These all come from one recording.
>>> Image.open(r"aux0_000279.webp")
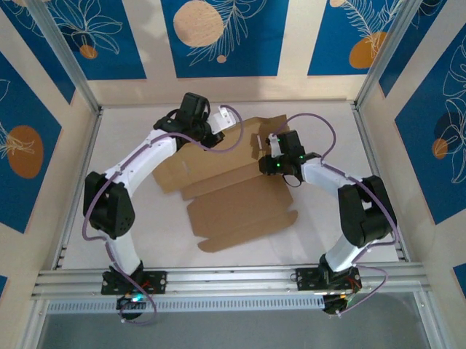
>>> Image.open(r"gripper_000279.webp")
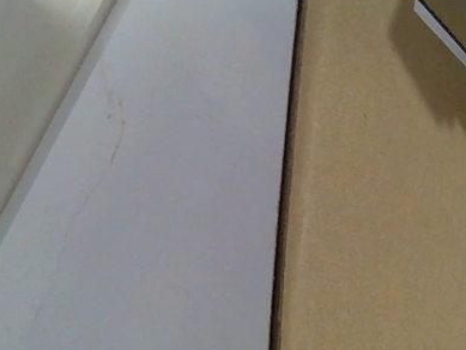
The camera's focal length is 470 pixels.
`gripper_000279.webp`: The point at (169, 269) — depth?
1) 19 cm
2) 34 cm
2
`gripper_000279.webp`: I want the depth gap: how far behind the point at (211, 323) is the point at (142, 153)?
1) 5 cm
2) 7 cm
2
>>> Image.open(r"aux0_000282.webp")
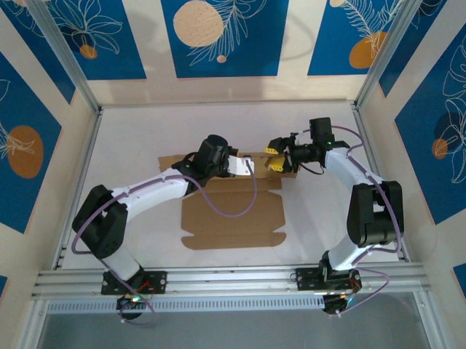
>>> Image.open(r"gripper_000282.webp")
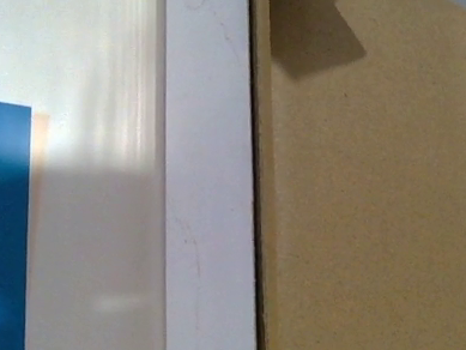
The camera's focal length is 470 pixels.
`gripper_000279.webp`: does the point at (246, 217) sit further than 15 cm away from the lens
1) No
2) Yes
2
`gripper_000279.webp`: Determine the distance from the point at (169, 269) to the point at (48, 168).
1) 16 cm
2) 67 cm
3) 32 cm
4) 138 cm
1
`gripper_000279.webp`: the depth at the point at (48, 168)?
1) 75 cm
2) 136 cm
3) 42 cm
3
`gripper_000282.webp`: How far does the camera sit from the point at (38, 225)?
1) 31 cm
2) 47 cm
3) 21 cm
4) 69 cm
2
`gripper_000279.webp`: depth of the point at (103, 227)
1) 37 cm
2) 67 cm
1
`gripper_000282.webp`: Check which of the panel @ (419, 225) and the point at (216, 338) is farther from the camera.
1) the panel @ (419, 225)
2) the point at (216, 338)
2
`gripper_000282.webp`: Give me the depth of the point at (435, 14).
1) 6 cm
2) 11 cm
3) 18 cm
3
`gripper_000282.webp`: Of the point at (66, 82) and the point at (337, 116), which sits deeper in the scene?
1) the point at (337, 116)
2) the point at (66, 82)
2
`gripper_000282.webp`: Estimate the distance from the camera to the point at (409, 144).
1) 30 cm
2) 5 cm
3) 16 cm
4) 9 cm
3
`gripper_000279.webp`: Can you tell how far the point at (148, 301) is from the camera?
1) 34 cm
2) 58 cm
1
